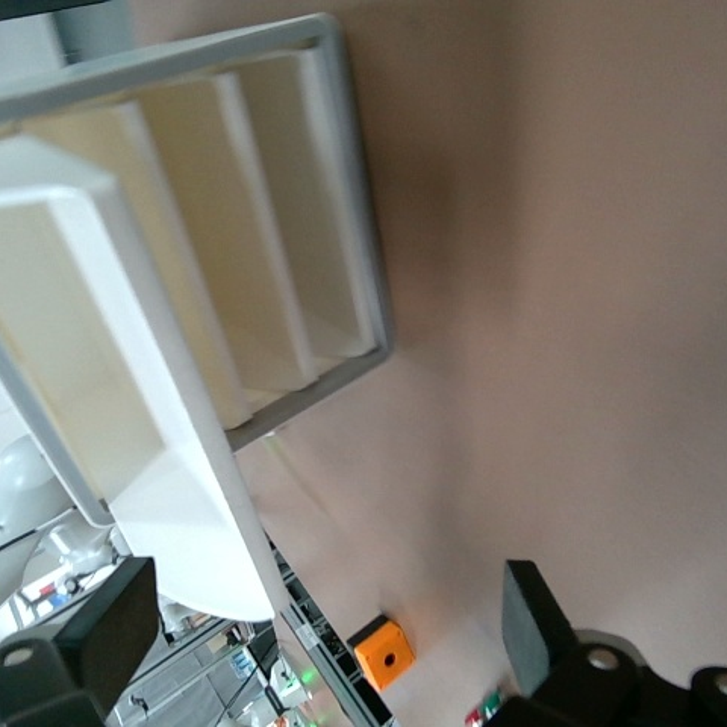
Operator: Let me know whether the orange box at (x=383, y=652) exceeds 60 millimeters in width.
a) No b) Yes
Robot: b)
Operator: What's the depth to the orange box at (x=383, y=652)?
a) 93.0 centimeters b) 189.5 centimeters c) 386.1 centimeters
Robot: a)
